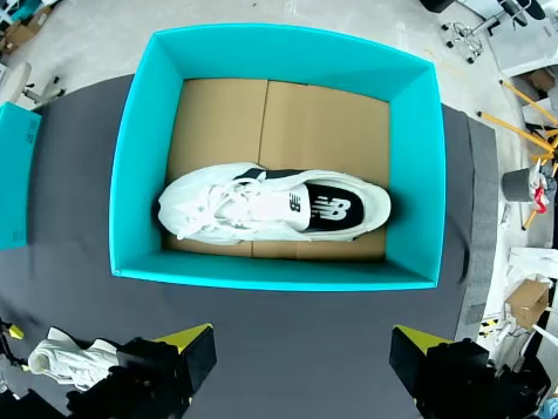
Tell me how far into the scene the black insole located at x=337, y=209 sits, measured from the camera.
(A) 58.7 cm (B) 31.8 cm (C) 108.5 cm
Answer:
(B)
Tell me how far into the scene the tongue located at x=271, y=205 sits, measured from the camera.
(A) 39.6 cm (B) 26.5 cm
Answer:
(B)
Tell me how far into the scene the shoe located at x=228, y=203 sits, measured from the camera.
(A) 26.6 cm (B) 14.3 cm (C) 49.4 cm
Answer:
(A)
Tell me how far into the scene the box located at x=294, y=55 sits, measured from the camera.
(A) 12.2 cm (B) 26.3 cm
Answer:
(B)
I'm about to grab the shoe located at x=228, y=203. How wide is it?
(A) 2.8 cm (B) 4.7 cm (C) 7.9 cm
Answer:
(C)
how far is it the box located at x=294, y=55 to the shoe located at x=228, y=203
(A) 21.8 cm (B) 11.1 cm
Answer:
(A)
